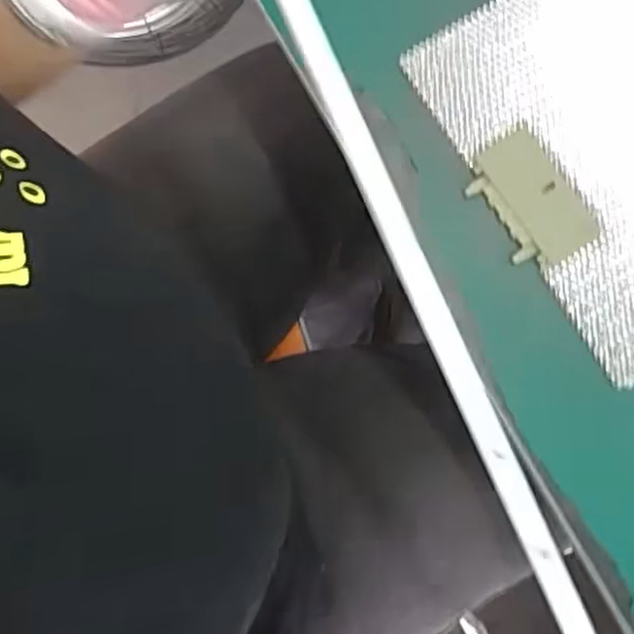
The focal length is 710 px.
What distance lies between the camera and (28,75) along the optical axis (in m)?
0.369

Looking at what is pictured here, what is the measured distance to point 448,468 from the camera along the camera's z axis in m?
0.531

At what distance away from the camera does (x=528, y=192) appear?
0.433 meters

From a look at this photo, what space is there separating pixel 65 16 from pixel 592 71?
0.323 meters

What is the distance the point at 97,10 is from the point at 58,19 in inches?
0.76

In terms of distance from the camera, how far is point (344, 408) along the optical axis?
55.2cm

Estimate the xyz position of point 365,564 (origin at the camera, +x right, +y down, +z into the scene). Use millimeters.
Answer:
(37, 166, 530)

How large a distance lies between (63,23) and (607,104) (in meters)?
0.330

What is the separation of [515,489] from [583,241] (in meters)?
0.184

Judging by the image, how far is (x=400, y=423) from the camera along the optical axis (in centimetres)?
54.5

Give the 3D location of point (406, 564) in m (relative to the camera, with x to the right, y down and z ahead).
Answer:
(0.066, 0.168, 0.534)

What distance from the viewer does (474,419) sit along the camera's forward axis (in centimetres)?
30.8

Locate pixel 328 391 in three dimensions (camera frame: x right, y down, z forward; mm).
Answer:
(12, 52, 560)

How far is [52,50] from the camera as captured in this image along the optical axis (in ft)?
1.155

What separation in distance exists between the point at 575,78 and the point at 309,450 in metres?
0.320

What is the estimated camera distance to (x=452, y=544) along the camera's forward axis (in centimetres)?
53.6

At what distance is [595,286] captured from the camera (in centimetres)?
42.7
